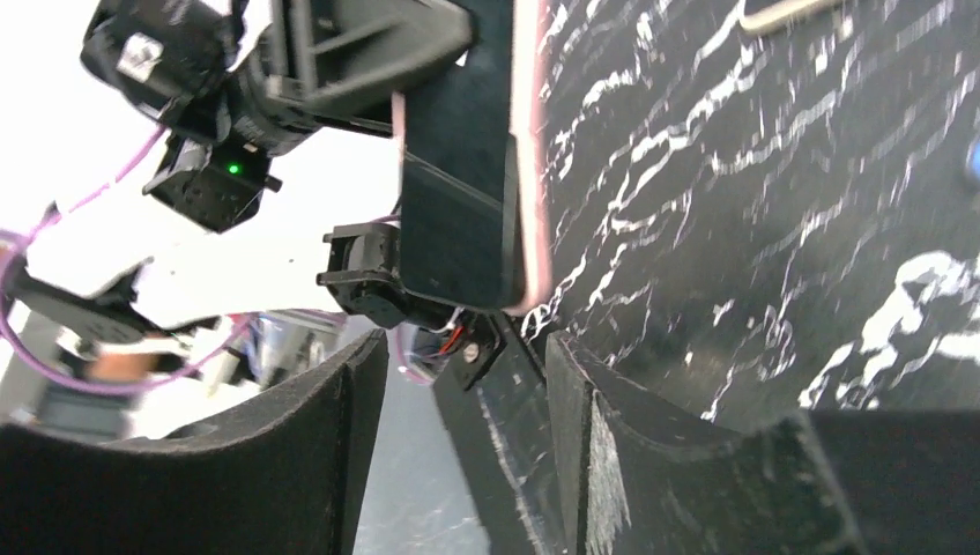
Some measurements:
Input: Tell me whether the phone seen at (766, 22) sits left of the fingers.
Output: No.
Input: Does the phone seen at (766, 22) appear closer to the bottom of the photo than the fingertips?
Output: No.
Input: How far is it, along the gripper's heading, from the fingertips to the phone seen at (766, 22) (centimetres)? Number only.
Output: 26.8
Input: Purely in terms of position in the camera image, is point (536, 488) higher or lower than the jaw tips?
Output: Lower.
